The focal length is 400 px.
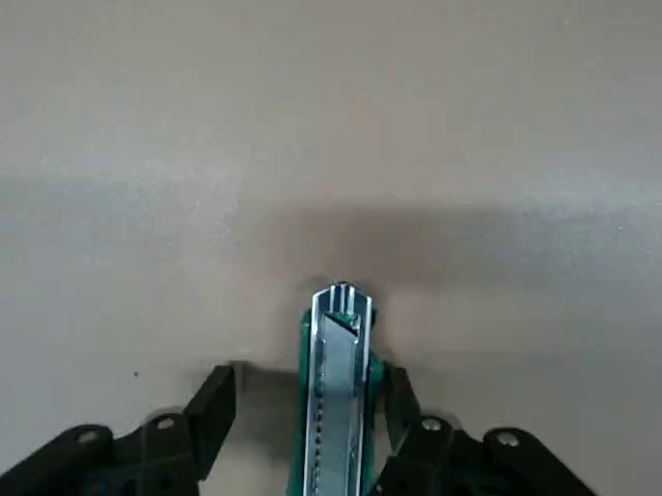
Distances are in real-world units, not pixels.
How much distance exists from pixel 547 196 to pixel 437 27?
0.237ft

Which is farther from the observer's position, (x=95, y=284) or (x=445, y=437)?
(x=95, y=284)

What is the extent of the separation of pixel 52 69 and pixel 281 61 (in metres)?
0.083

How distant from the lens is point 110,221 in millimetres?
148

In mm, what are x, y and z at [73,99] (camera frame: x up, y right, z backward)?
(56, -94, -144)

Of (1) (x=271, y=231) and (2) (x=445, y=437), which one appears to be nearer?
(2) (x=445, y=437)

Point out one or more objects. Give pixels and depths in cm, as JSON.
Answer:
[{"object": "knife", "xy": [340, 414], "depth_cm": 13.9}]

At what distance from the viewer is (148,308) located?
0.150 meters

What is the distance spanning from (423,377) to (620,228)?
0.090m

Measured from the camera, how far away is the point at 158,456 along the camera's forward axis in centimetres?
8.9

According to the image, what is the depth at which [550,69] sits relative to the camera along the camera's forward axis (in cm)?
14.1

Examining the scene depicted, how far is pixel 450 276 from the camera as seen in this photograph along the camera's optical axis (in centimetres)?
14.8

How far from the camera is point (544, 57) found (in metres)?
0.141

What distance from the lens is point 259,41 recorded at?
14.2 cm

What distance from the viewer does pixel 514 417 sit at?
0.499ft

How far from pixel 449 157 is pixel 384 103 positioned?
0.030m

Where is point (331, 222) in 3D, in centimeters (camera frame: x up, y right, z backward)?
(1.1, 0.0, -14.7)
